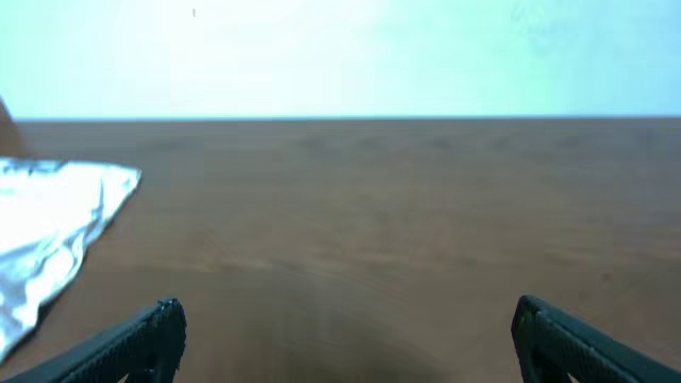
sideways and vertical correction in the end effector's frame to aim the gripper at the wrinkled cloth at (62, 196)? Left 30.2 cm / down 9.4 cm
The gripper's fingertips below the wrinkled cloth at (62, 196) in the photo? Yes
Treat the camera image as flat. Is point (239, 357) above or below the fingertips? Below
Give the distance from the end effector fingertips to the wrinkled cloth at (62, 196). Around 40.7 cm
